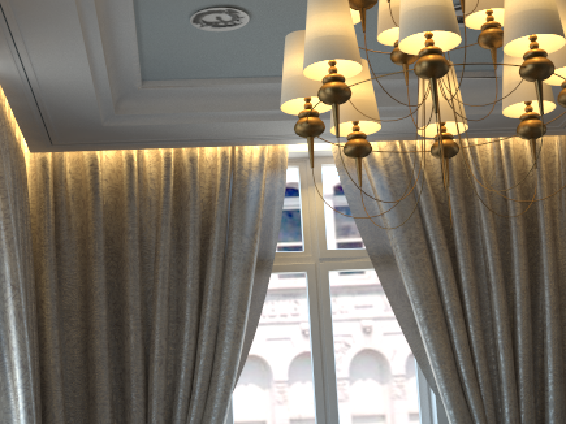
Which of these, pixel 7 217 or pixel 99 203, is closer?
pixel 7 217

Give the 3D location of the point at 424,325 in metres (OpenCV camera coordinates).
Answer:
(1.21, 0.98, 9.91)

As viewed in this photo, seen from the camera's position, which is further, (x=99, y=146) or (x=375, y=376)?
(x=375, y=376)

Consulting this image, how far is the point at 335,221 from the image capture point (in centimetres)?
1733

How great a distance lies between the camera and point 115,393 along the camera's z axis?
389 inches

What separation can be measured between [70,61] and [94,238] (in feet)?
7.36

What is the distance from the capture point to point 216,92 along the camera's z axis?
950 cm

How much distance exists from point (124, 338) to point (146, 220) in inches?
44.2

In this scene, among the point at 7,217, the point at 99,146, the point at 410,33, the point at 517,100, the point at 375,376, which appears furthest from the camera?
the point at 375,376

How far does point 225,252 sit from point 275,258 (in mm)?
517

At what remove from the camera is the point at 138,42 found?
8522mm

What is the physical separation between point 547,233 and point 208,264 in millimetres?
3013

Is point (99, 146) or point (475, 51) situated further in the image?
point (99, 146)

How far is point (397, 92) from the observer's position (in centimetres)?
968

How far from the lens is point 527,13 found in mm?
4785

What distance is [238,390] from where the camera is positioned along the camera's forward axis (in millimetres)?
16586

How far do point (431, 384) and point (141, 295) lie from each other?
264cm

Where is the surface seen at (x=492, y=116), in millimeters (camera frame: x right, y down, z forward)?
(1787, -817, 9909)

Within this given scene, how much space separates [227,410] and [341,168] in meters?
2.42

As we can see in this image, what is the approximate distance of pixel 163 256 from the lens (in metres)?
9.95

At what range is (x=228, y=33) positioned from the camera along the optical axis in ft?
27.8

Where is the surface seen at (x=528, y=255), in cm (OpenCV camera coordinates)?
(222, 39, 1046)

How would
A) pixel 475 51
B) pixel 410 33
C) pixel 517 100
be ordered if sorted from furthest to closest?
pixel 475 51, pixel 517 100, pixel 410 33
